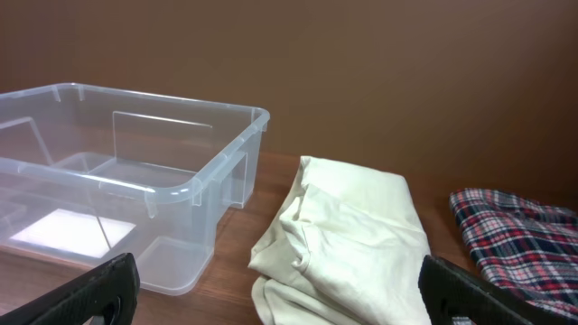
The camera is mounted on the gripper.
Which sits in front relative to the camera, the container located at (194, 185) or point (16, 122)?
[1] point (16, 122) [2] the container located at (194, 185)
2
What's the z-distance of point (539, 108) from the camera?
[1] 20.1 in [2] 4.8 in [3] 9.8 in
1
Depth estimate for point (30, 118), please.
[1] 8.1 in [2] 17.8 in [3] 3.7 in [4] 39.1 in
2
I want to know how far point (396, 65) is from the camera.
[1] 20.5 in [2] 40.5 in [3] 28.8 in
1
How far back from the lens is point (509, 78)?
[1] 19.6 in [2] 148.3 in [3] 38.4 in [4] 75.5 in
1
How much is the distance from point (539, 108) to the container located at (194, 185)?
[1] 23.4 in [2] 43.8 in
1
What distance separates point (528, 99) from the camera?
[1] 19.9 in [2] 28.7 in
1
